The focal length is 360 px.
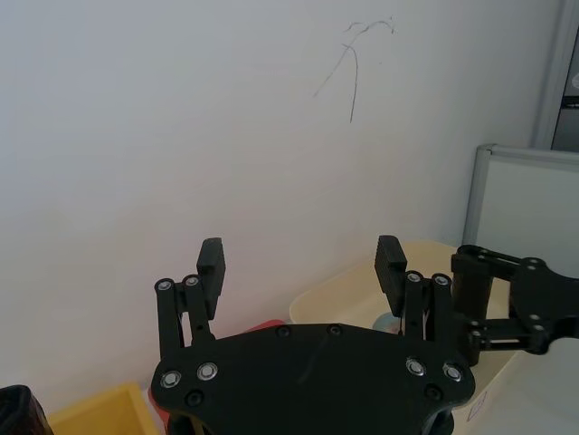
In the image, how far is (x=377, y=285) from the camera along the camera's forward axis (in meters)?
0.658

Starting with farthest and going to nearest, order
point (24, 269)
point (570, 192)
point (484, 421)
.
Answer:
point (570, 192) > point (484, 421) > point (24, 269)

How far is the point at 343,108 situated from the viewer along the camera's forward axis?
1.788 ft

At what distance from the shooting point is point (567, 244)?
0.759m

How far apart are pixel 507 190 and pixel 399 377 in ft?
2.845

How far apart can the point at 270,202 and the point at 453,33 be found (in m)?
0.477

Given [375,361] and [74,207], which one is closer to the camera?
[375,361]

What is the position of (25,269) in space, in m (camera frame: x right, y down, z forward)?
(-0.245, 0.047, 0.328)

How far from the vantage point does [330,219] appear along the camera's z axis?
605mm

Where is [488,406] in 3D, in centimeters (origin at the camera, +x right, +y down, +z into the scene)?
(25.9, 24.2, 45.5)

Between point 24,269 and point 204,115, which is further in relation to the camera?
point 204,115

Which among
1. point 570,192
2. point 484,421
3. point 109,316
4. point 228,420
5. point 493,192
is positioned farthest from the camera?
point 493,192

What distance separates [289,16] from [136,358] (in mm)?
454

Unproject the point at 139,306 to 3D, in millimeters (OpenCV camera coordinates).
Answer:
(-172, 102, 411)

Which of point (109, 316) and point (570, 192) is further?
point (570, 192)

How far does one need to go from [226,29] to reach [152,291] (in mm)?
311

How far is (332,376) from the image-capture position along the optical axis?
0.107 m

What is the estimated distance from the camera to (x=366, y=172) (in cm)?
62.3

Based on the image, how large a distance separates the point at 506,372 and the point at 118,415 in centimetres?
46.0

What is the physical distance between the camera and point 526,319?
0.266m

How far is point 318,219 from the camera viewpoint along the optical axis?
58.5 cm

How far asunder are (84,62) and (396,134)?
497mm

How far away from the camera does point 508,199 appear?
824 millimetres
